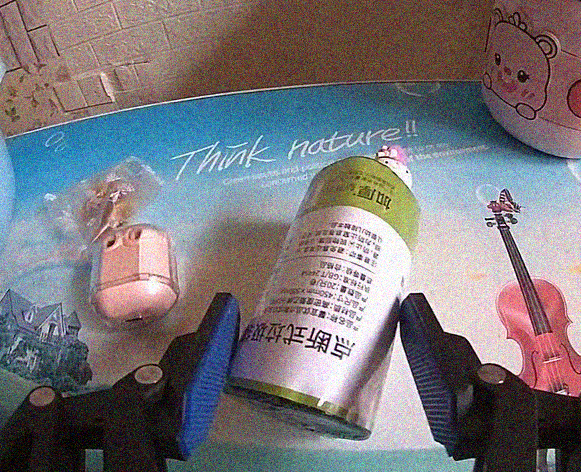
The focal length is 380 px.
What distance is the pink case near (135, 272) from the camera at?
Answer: around 148 mm
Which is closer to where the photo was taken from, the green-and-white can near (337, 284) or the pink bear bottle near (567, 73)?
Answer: the green-and-white can
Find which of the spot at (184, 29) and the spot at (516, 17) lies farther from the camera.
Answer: the spot at (184, 29)
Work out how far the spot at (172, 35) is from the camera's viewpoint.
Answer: around 713 mm
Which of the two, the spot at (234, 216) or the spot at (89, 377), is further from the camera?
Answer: the spot at (234, 216)
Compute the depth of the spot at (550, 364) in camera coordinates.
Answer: around 123 mm
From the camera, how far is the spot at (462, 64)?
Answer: around 729 mm
